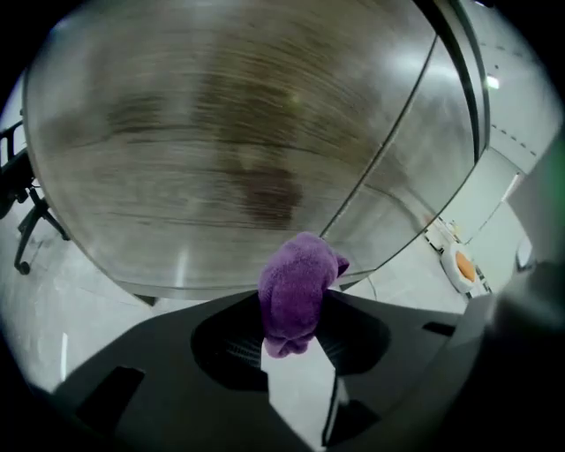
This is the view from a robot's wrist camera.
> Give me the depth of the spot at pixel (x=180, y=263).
15.2 centimetres
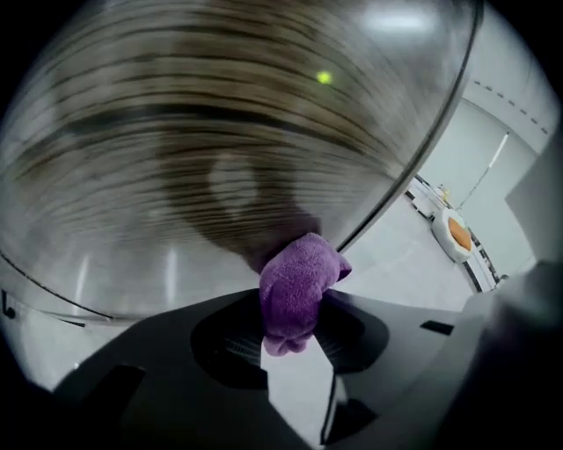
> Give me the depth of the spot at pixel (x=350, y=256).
62.8 centimetres
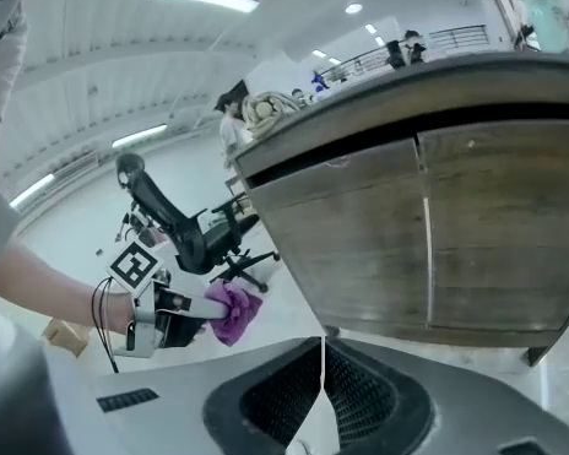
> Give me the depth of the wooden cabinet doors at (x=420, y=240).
27.8 centimetres
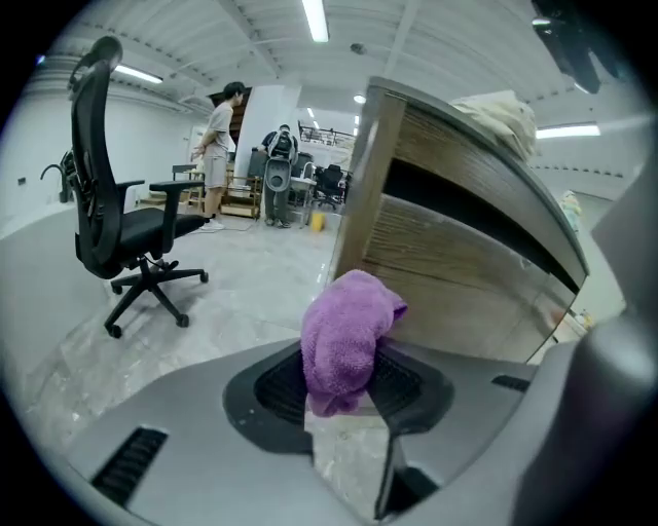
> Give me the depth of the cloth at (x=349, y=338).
6.8 centimetres
